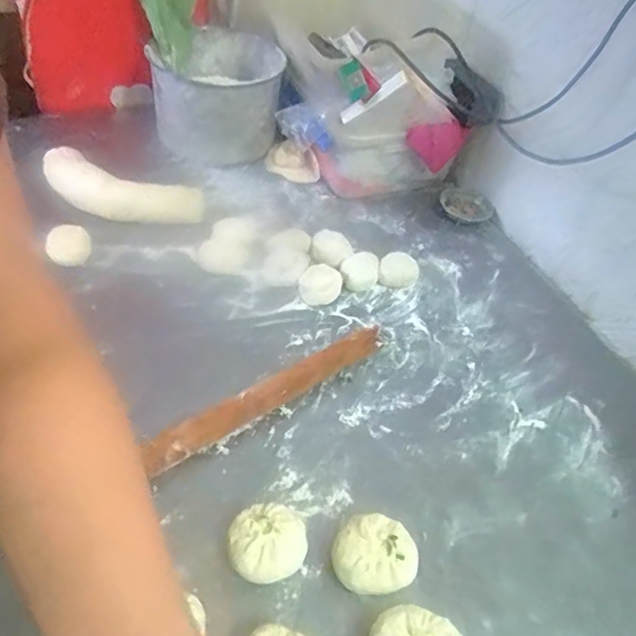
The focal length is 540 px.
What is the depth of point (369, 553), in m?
0.451
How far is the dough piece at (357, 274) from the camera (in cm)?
73.3
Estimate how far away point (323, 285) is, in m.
0.703
